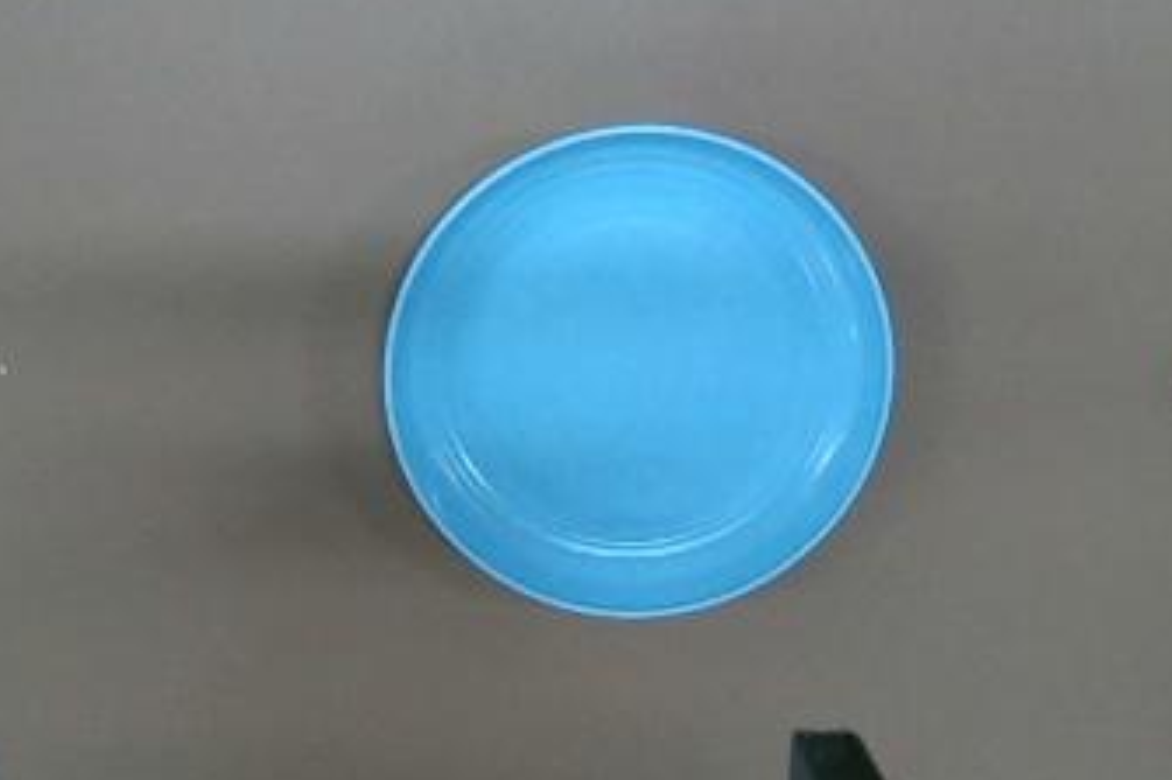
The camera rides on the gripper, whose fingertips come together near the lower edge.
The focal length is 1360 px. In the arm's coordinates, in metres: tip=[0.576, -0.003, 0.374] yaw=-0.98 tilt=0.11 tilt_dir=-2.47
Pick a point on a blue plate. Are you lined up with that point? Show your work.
Blue plate: pixel (645, 355)
Where the gripper would land: (442, 227)
Gap right in the picture ~ 0.079 m
Gap up in the picture ~ -0.057 m
Picture right, in the arm's axes = (cos(yaw), sin(yaw)) = (cos(-0.98), sin(-0.98)) = (0.557, -0.830)
Picture up, in the arm's axes = (-sin(yaw), cos(yaw)) = (0.830, 0.557)
Move = gap right * picture right + gap up * picture up = 0.079 * (0.557, -0.830) + (-0.057) * (0.830, 0.557) = (-0.003, -0.097) m
Target = tip + move = (0.576, -0.003) + (-0.003, -0.097) = (0.573, -0.100) m
Distance to move = sqrt((-0.003)**2 + (-0.097)**2) = 0.097 m
Lined up (within 0.02 m)? 0.097 >= 0.02, so no
